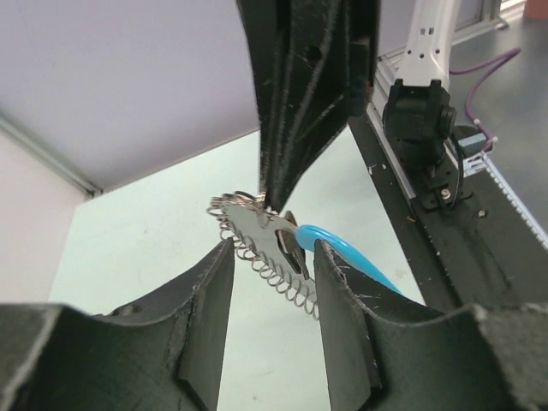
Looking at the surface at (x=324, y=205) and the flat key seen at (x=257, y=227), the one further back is the surface at (x=324, y=205).
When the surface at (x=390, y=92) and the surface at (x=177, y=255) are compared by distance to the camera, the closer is the surface at (x=390, y=92).
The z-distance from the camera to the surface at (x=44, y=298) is 69 centimetres.
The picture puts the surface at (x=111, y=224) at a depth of 76 centimetres.
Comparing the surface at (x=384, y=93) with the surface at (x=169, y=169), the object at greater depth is the surface at (x=169, y=169).
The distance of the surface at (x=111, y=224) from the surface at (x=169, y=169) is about 18 centimetres.
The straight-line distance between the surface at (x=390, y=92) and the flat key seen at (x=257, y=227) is 34 centimetres.
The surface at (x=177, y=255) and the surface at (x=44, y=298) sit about 32 centimetres from each other.
